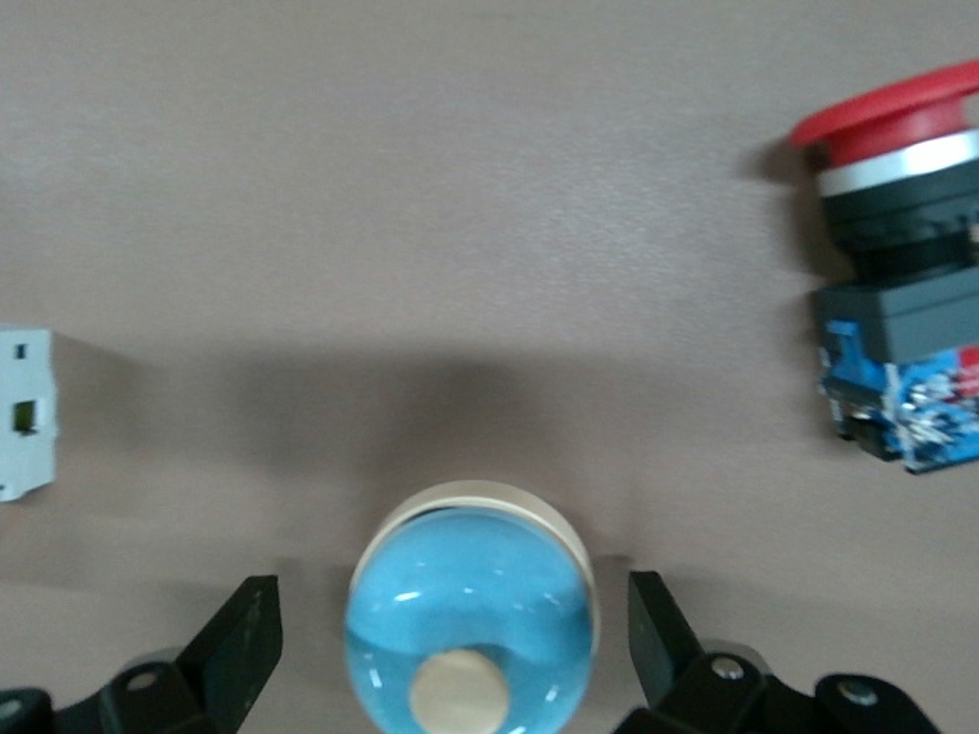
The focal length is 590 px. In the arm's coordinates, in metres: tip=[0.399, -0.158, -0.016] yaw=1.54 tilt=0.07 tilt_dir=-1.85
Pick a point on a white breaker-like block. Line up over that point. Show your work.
White breaker-like block: pixel (28, 393)
Where the gripper would land: (453, 584)
Error right in the picture ~ -0.107 m
Error up in the picture ~ 0.056 m
Picture right, in the arm's axes = (cos(yaw), sin(yaw)) = (cos(1.54), sin(1.54)) = (0.031, 1.000)
Picture up, in the arm's axes = (-sin(yaw), cos(yaw)) = (-1.000, 0.031)
Move = error right * picture right + error up * picture up = -0.107 * (0.031, 1.000) + 0.056 * (-1.000, 0.031) = (-0.059, -0.105) m
New position = tip + move = (0.399, -0.158) + (-0.059, -0.105) = (0.340, -0.263) m
Length of the move = sqrt((-0.059)**2 + (-0.105)**2) = 0.120 m
Lined up before the move (within 0.02 m)? 0.120 >= 0.02, so no
